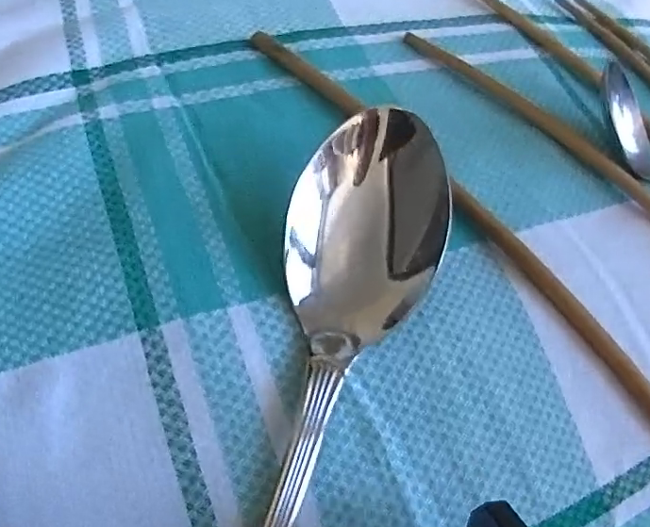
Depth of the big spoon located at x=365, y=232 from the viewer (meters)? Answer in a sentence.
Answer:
The distance between the lens and the big spoon located at x=365, y=232 is 0.143m.
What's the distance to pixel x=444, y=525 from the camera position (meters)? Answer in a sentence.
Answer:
The camera sees pixel x=444, y=525 at a depth of 0.123m.
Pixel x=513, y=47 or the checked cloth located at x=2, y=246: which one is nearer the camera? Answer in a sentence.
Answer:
Comparing pixel x=513, y=47 and the checked cloth located at x=2, y=246, the smaller distance from the camera belongs to the checked cloth located at x=2, y=246.
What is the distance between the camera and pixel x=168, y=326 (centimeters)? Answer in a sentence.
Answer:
In this image, the depth of pixel x=168, y=326 is roughly 13.5cm.
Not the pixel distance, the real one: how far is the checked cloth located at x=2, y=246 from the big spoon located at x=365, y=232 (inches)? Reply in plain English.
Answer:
Straight-line distance, the checked cloth located at x=2, y=246 to the big spoon located at x=365, y=232: 3.7in.
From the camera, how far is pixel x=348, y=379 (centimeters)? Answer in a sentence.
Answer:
The estimated depth of pixel x=348, y=379 from the camera is 13.6cm.
